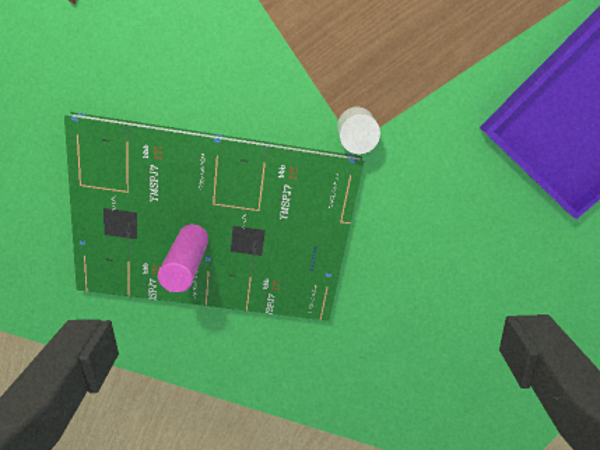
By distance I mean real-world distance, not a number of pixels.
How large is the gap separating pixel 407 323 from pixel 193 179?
0.24 m

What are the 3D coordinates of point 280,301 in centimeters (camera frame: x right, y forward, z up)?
(-1.8, 42.7, -7.0)

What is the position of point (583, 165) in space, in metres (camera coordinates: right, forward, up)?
(0.233, 0.381, 0.049)

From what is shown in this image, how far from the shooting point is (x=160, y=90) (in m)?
0.36

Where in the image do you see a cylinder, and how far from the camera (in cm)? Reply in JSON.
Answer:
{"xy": [183, 259], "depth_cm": 34.2}

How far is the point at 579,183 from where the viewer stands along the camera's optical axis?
0.39 meters

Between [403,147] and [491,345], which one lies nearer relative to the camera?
[403,147]

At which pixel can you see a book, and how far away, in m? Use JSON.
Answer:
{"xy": [218, 189], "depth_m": 0.381}

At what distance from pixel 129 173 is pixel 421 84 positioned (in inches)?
9.40

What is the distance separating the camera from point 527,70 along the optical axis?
35.3 cm

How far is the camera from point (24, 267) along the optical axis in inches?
16.82

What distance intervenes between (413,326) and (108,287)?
0.29m

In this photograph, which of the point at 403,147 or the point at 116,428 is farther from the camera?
the point at 116,428

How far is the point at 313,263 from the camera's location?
0.41 metres

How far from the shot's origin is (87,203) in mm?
387

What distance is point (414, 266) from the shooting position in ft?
1.40

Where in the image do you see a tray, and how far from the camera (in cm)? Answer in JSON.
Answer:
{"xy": [592, 101], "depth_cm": 35.9}

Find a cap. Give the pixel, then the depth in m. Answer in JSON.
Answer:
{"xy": [358, 130], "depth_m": 0.345}

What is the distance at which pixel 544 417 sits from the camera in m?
0.51

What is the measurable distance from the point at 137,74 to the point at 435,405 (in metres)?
0.43

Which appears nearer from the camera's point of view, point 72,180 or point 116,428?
point 72,180
